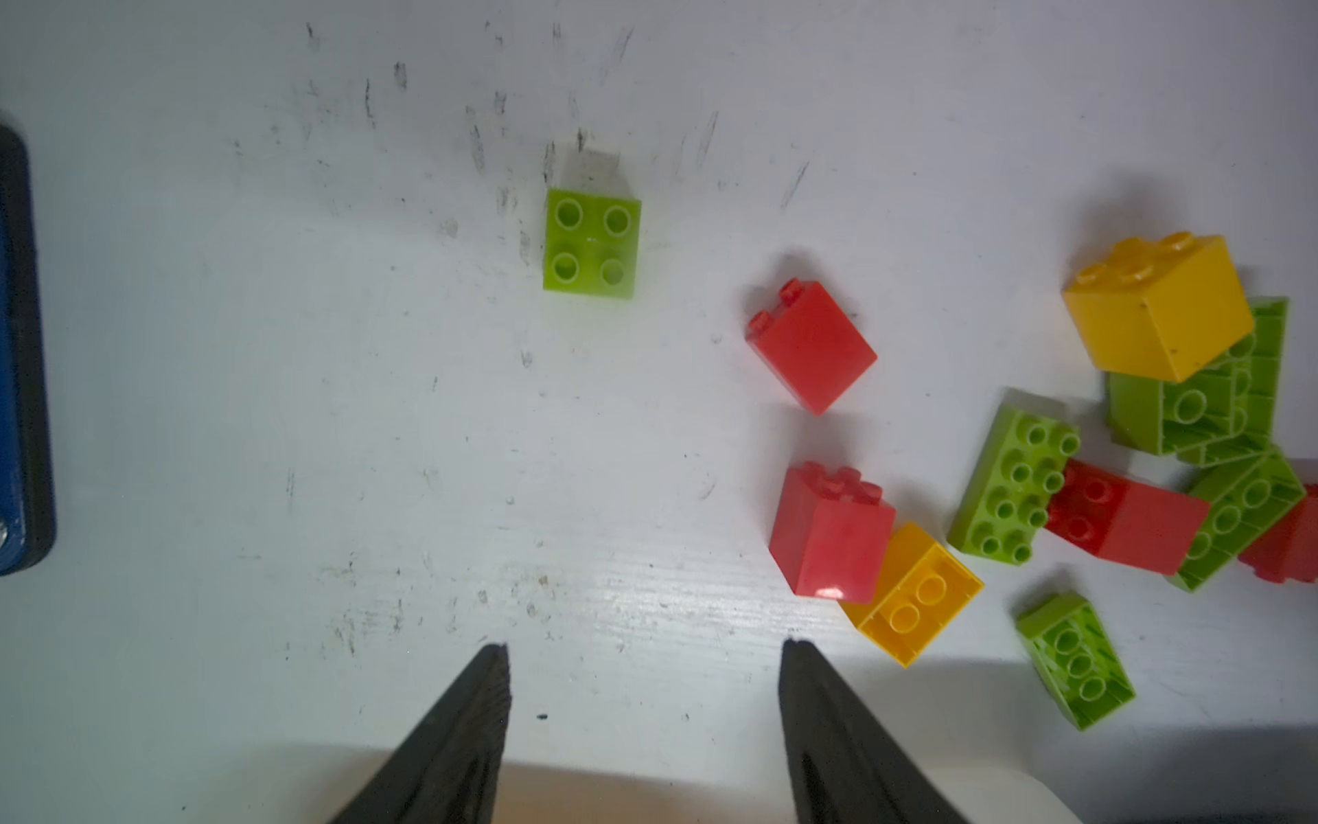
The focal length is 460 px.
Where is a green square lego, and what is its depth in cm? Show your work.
Position in the image: (592, 227)
Edge pixels: (546, 239), (637, 248)
Size in the image = √((637 − 546)² + (248 − 239)²) = 91 px
Real size ≈ 3.1 cm
Depth = focal length × real size / size in the image = 460 × 3.1 / 91 = 15.7 cm
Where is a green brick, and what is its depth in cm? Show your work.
Position in the image: (1032, 444)
Edge pixels: (986, 557), (1043, 417)
Size in the image = √((1043 − 986)² + (557 − 417)²) = 151 px
Real size ≈ 6.1 cm
Depth = focal length × real size / size in the image = 460 × 6.1 / 151 = 18.6 cm
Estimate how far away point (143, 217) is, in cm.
16.4
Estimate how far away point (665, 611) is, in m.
0.21
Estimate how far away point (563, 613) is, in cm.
21.0
